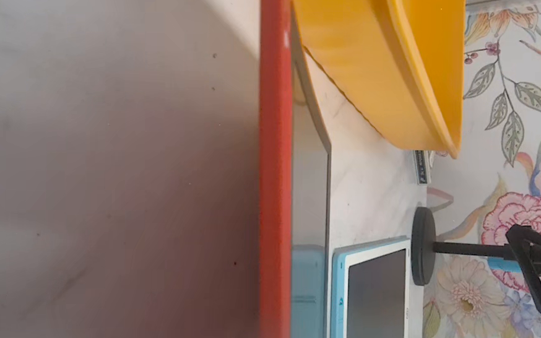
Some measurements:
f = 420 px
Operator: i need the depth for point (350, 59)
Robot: Depth: 23.3 cm.
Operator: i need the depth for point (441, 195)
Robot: Depth: 76.9 cm.
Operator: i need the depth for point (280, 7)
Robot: Depth: 7.6 cm.
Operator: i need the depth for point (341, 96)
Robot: Depth: 32.3 cm.
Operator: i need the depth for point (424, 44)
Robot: Depth: 48.0 cm.
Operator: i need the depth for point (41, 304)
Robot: Depth: 11.2 cm.
